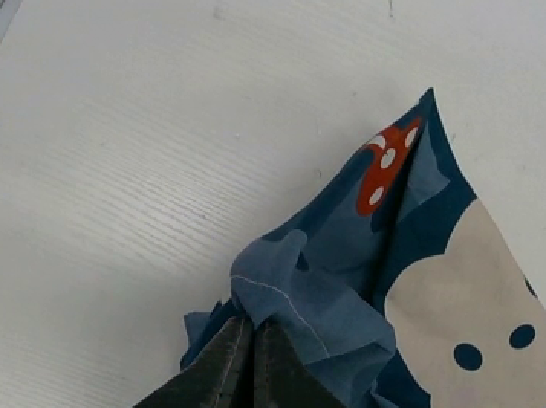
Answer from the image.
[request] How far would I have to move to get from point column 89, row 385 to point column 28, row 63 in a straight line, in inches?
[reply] Estimated: 7.2 in.
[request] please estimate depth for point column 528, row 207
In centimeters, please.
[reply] 38.0 cm, roughly.
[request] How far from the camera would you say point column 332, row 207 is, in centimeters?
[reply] It's 26.4 cm away.
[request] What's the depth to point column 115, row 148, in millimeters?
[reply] Looks like 341 mm.
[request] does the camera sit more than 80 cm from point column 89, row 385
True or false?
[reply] false
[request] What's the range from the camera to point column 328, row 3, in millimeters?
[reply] The depth is 371 mm.
